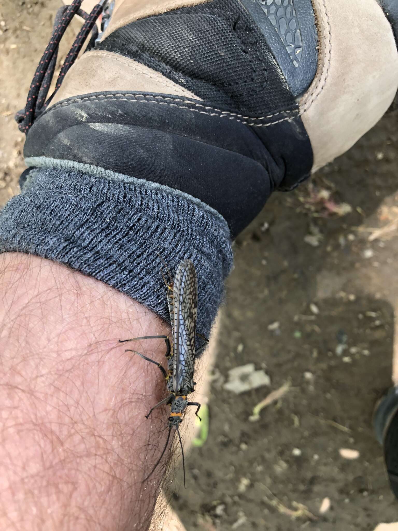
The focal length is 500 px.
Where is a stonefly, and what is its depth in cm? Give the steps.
Pixel: (178, 348)
Endpoints: (184, 260), (184, 485)
Size in pixels = 485 - 260 = 225 px
True size ≈ 7.3 cm
Depth = focal length · true size / size in pixels = 500 · 7.3 / 225 = 16.2 cm
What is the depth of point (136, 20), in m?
0.198
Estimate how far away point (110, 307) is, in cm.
15.6
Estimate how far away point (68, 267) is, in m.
0.154
